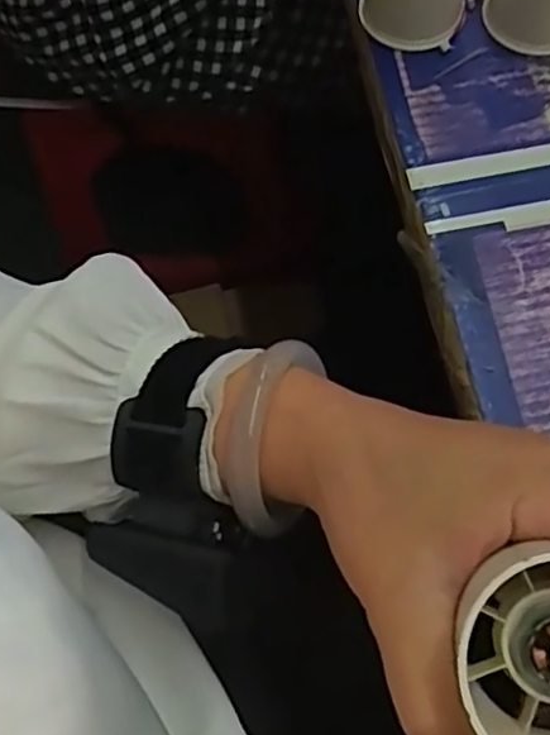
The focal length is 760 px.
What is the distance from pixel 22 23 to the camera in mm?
605

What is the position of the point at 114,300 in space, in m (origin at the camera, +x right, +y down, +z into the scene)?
(-0.061, -0.026, 0.292)

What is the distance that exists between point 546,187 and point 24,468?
0.27m

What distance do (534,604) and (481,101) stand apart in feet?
0.89

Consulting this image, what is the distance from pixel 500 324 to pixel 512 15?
0.553ft

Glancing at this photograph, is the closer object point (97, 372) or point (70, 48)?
point (97, 372)

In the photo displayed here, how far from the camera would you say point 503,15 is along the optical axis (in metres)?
0.38

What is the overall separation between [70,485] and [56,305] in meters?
0.07

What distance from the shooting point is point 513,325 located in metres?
0.33

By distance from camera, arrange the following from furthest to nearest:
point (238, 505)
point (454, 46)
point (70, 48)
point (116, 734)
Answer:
point (70, 48) → point (454, 46) → point (238, 505) → point (116, 734)

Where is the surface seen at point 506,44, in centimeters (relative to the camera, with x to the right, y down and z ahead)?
(12.3, -17.2, 38.5)

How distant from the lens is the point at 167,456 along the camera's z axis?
0.28 metres

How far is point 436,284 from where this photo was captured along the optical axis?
34.4cm

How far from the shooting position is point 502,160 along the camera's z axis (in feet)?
1.19

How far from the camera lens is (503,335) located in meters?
0.33

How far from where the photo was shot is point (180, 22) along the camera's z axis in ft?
1.94

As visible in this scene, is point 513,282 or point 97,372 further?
point 513,282

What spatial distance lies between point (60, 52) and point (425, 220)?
411 mm

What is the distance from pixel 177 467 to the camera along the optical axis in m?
0.28

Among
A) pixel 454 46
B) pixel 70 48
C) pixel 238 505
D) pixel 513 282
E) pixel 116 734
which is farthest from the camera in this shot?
pixel 70 48

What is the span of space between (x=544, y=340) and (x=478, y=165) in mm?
97

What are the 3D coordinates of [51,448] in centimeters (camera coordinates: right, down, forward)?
(-8.2, 2.9, 28.8)

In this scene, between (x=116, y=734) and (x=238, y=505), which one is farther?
(x=238, y=505)
